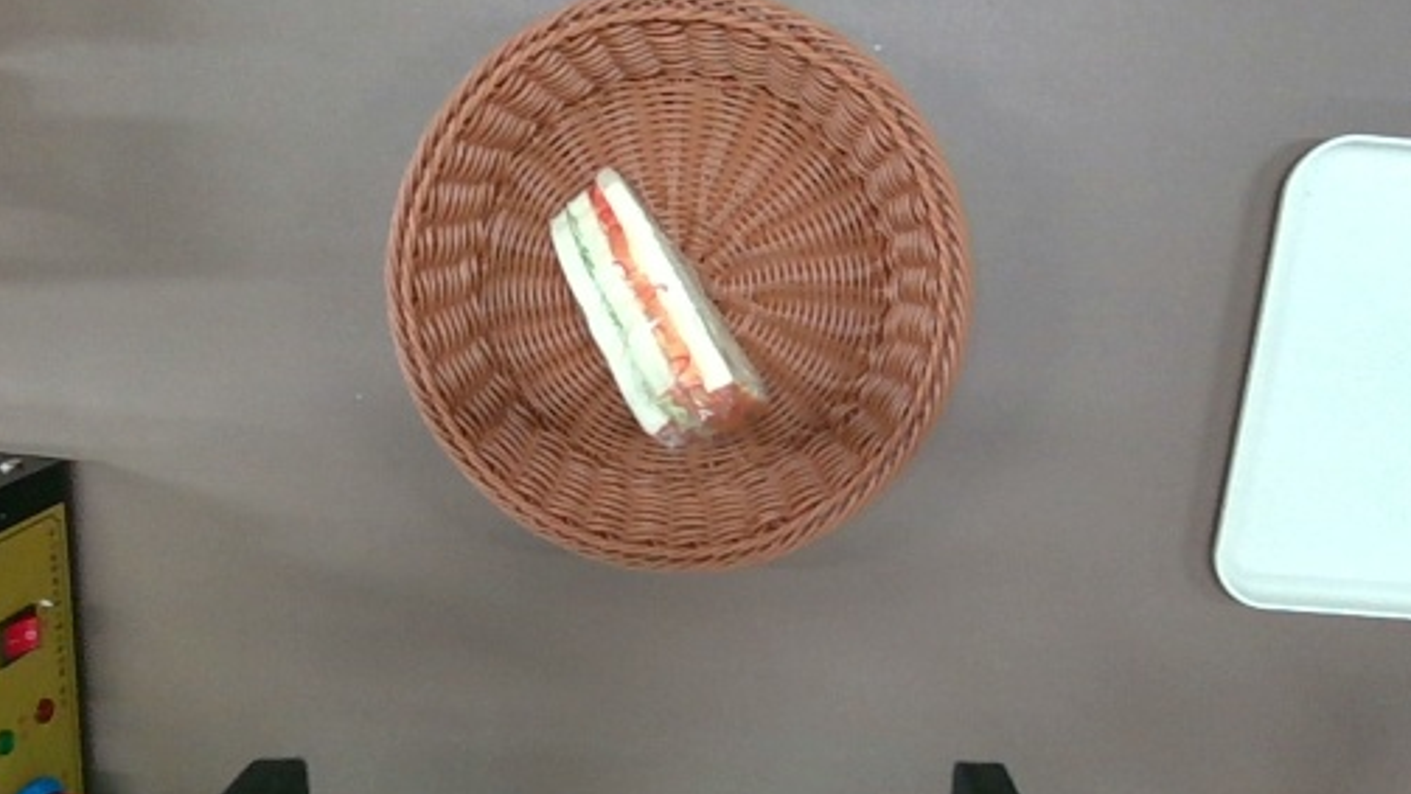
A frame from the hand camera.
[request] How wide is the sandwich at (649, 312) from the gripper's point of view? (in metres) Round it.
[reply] 0.06 metres.
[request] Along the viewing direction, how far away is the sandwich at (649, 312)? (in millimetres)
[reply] 502 millimetres.
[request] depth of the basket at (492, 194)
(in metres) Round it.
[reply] 0.57 metres.
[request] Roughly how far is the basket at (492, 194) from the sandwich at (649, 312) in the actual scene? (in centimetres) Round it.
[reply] 13 centimetres.
